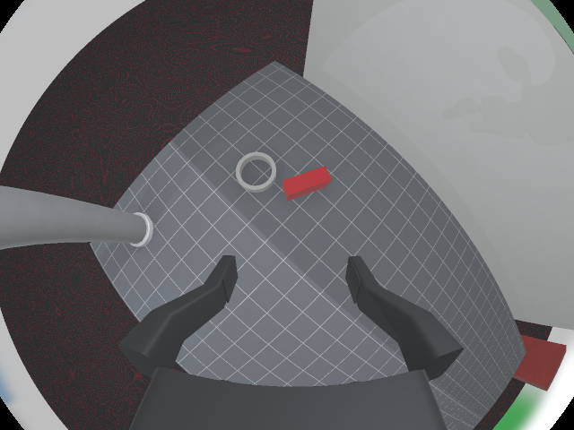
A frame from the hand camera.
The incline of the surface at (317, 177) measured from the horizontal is 1°.
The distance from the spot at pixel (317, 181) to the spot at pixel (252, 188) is 0.147 m.
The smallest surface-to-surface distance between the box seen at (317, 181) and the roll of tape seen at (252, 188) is 0.024 m.
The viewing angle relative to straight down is 9°.
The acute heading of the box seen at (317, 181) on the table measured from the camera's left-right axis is 21°.
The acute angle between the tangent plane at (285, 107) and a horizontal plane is 0°.
